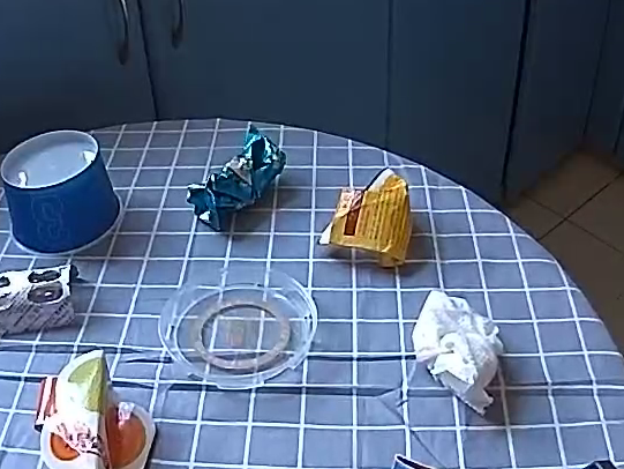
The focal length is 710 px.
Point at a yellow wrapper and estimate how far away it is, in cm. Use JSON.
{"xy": [374, 218], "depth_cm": 44.2}
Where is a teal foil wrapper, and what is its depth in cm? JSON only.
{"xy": [238, 176], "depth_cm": 48.7}
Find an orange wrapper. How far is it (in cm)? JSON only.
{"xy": [91, 424], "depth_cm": 32.3}
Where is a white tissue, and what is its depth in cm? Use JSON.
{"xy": [460, 343], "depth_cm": 35.8}
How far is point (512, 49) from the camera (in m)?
1.176
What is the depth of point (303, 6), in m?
0.824
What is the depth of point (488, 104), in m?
1.209
